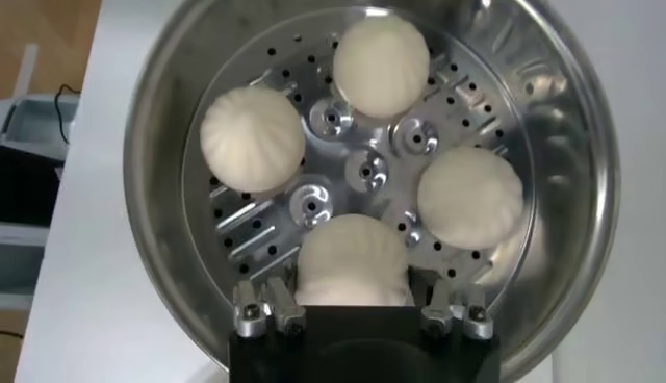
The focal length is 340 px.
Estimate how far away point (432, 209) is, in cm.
25.4
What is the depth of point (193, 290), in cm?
20.7
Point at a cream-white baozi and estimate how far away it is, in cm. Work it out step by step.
Location: (253, 135)
Edge pixels: (252, 86), (252, 192)
Size in the image = 192 - 86 = 106 px
Actual size ≈ 7.6 cm
Distance from the camera = focal length · actual size / size in the image = 340 · 7.6 / 106 = 24.4 cm
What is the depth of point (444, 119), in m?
0.282
